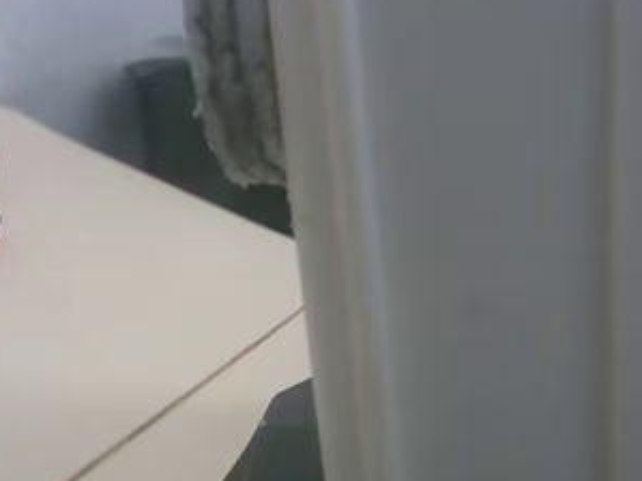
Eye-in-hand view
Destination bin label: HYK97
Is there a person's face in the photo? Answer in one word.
No
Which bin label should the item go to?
The item should go to the bin labelled HYK97.
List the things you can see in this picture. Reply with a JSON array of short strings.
["large pale panel or frame", "fluffy grey textured item", "cream surface with a thin brown line", "dark object behind the surface", "dark grey object at the bottom edge"]
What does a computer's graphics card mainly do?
Renders images for display
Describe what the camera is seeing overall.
A large, blurry pale panel or frame fills the right side of the view. To its left is a cream surface crossed by a thin brown line, with a fluffy grey item hanging near the top and a dark shape behind it. Part of a dark grey object shows at the bottom edge.
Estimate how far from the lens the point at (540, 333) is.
56 mm
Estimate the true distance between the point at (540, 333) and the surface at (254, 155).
25 mm
